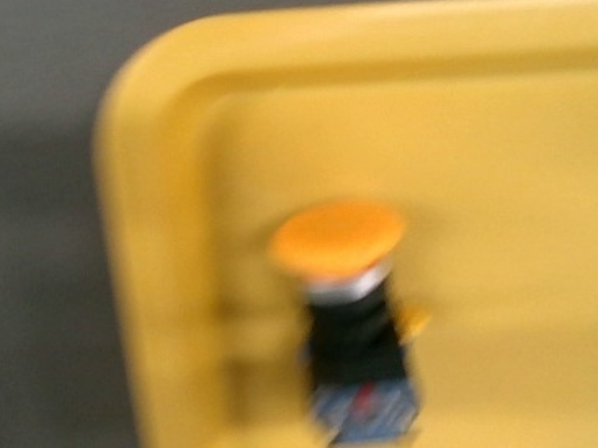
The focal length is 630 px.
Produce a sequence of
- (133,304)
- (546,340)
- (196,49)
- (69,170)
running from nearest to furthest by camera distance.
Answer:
(196,49) → (133,304) → (69,170) → (546,340)

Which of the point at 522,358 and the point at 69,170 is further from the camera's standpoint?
the point at 522,358

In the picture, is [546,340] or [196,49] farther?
[546,340]

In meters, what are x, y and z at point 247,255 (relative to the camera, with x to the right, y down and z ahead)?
(-0.018, 0.011, 0.217)

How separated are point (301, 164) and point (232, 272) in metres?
0.044

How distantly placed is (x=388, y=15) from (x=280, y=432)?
0.514 ft

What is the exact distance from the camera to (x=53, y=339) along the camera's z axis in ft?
0.761

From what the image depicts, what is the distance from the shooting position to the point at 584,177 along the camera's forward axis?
0.697 feet

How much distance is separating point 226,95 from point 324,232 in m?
0.051

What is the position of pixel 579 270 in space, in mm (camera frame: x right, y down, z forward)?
(94, 16, 223)

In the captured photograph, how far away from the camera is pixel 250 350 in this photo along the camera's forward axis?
0.230 meters

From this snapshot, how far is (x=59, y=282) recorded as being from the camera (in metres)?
0.224

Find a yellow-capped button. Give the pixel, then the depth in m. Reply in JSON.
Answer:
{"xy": [347, 314], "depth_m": 0.194}

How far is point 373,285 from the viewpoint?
0.192 m

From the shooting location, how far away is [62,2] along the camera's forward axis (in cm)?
19.3

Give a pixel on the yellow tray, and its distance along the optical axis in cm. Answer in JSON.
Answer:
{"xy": [551, 118], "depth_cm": 20.6}

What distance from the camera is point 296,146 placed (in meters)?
0.206

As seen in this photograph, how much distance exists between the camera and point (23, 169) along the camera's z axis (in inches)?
8.27
